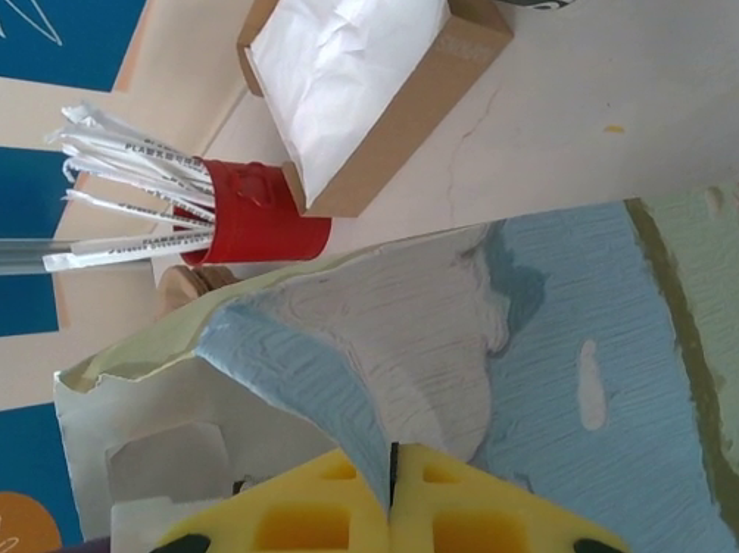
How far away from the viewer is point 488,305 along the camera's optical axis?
13.3 cm

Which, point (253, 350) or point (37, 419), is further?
point (37, 419)

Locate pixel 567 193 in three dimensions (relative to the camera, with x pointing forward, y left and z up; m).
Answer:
(0.346, -0.120, 0.050)

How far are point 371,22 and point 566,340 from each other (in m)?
0.343

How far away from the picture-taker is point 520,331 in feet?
0.452

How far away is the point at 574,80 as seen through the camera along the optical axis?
0.339 meters

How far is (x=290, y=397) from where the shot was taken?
8.0 centimetres

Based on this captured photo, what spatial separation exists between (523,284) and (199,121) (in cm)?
67.4

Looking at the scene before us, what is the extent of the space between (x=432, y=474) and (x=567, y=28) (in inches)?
13.12

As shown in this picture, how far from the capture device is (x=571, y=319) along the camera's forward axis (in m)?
0.148

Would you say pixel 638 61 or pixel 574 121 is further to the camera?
pixel 574 121

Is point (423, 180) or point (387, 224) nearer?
point (423, 180)

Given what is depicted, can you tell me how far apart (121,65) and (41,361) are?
1.617 ft

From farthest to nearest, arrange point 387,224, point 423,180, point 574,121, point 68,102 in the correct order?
point 68,102, point 387,224, point 423,180, point 574,121

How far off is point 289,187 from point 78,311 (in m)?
0.610

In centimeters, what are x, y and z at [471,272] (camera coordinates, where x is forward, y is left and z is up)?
(13.1, -2.3, 0.1)

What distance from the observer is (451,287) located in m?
0.126

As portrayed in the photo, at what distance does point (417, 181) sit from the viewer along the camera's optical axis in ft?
1.470

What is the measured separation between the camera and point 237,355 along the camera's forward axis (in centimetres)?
8.2

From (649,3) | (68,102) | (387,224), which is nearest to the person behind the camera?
(649,3)

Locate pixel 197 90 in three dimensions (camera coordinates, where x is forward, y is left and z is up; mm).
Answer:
(678, 201, 219)

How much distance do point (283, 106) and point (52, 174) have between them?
16.35 inches

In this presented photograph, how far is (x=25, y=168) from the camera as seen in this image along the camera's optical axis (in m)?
0.730
